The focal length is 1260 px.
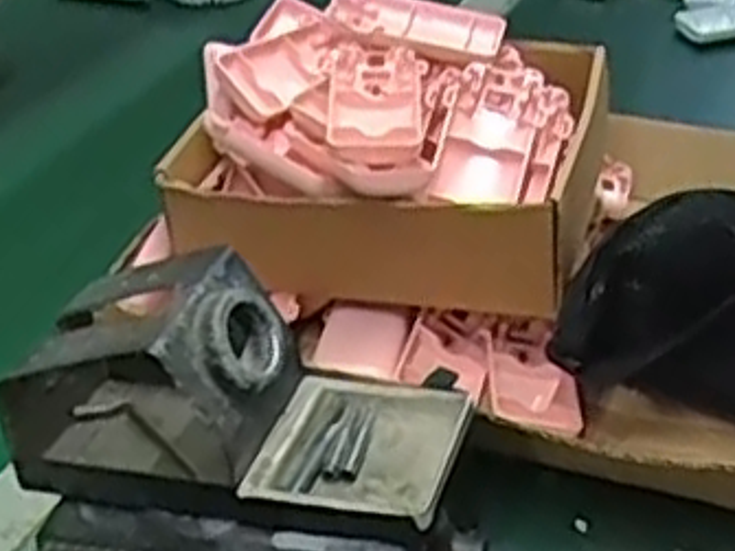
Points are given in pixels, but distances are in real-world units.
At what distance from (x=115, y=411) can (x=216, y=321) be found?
9.8cm

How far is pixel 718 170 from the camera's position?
806 millimetres

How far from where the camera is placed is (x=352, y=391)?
0.504 m

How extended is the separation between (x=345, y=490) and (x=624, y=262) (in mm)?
198

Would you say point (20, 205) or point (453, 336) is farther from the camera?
point (20, 205)

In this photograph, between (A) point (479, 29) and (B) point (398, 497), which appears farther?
(A) point (479, 29)

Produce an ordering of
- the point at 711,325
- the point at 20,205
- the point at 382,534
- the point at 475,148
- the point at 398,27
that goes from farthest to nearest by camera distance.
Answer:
the point at 20,205, the point at 398,27, the point at 475,148, the point at 711,325, the point at 382,534

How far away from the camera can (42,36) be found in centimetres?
111.1

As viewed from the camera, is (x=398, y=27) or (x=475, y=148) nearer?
(x=475, y=148)

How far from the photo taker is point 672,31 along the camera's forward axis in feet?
3.548

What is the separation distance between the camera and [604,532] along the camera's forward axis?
56.8cm

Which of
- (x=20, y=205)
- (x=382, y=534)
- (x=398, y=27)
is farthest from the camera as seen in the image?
(x=20, y=205)

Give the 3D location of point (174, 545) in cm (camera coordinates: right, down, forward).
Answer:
(-6.9, 9.7, 46.2)

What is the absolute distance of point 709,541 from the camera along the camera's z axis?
56.4 centimetres

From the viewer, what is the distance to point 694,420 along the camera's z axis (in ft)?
2.079

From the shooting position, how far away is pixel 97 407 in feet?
1.729

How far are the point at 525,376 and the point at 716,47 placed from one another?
0.519 meters

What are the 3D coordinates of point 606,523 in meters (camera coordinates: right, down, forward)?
(0.109, 0.113, 0.573)

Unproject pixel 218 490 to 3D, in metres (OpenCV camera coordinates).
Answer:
(-0.053, 0.078, 0.464)

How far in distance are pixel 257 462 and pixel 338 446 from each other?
3.3 centimetres

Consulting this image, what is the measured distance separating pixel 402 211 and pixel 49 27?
0.621 meters

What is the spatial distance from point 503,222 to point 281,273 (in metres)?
0.131

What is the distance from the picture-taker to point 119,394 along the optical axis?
0.530 metres
